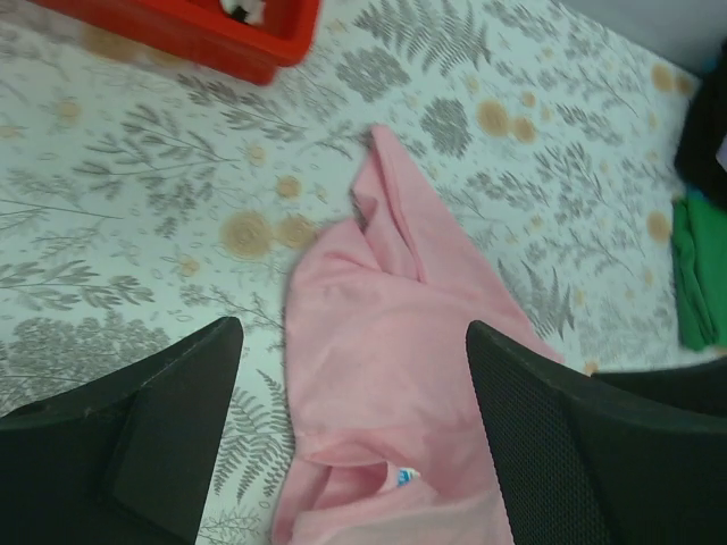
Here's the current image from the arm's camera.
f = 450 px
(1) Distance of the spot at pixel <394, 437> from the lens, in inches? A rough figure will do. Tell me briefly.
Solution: Looking through the camera, the spot at pixel <394, 437> is about 15 in away.
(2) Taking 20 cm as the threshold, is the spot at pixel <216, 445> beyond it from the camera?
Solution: No
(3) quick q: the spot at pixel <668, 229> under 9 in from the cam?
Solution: No
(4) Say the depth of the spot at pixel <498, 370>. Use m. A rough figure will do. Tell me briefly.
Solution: Looking through the camera, the spot at pixel <498, 370> is about 0.12 m away.
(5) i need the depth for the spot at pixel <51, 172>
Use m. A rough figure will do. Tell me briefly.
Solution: The distance between the lens and the spot at pixel <51, 172> is 0.32 m.
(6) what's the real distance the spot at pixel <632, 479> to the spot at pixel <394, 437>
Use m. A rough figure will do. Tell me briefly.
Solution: From the spot at pixel <632, 479> to the spot at pixel <394, 437> it is 0.34 m.
